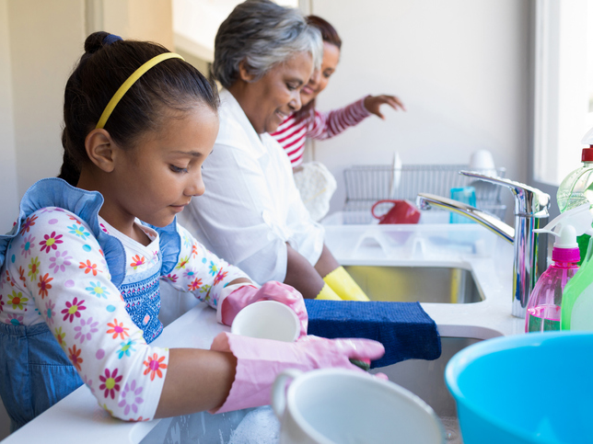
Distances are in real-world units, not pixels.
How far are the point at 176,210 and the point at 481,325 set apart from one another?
0.51 meters

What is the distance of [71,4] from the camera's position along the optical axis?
155 cm

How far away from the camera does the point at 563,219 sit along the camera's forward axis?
2.32 feet

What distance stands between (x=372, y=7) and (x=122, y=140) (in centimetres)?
173

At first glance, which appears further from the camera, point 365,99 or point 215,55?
point 365,99

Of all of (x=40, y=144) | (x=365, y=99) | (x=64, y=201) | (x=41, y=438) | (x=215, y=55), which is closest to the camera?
(x=41, y=438)

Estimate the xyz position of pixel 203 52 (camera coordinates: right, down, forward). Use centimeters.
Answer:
(-41, -75, 222)

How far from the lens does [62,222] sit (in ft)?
2.12

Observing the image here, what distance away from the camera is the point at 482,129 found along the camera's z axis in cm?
214

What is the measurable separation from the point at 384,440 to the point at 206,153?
21.5 inches

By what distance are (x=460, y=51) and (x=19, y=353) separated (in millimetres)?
1984

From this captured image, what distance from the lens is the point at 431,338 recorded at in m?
0.77

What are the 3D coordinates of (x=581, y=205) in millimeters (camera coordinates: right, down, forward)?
(419, -24, 752)

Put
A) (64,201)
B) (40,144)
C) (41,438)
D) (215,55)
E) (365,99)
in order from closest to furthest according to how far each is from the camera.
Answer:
(41,438)
(64,201)
(215,55)
(40,144)
(365,99)

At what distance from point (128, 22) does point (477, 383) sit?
1.76 meters

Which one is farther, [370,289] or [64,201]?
[370,289]

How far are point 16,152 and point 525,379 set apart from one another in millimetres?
1555

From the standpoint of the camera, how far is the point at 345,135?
225 cm

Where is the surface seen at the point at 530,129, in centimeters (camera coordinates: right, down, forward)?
(95, -38, 206)

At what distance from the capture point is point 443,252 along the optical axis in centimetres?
145

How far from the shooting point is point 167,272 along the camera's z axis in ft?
3.01

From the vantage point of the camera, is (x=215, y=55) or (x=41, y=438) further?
(x=215, y=55)

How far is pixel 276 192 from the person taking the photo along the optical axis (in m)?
1.33
